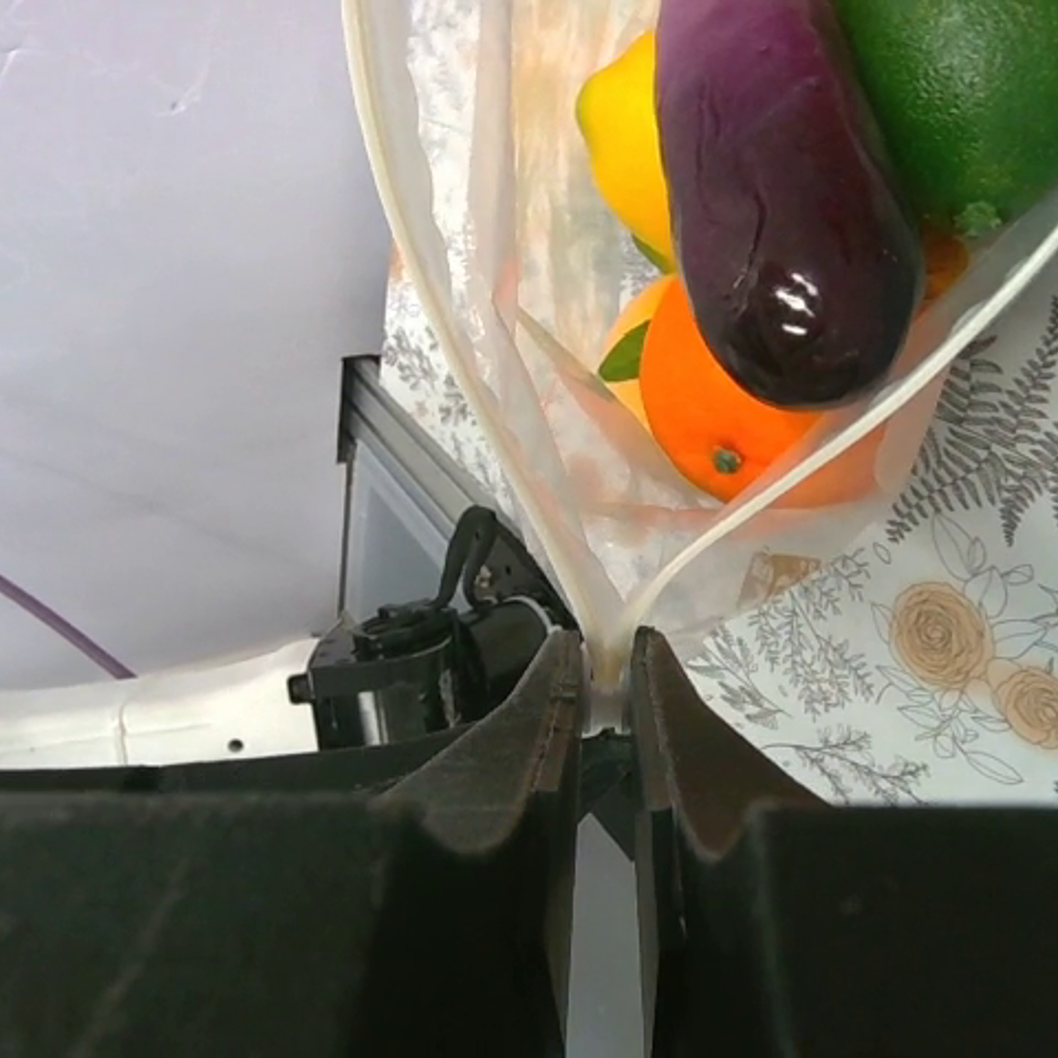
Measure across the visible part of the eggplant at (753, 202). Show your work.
Actual span ~ 3.9 cm
Endpoints: (672, 214), (890, 183)
Span in the image = sqrt((890 - 672)**2 + (214 - 183)**2) = 220 px
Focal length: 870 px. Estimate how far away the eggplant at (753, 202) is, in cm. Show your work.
Depth = focal length * actual span / span in the image = 870 * 3.9 / 220 = 15.4 cm
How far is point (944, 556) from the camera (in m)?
0.30
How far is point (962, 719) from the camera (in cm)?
30.7
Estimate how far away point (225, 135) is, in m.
0.54
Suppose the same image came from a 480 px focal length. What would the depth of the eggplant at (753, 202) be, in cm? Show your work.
Depth = focal length * actual span / span in the image = 480 * 3.9 / 220 = 8.5 cm
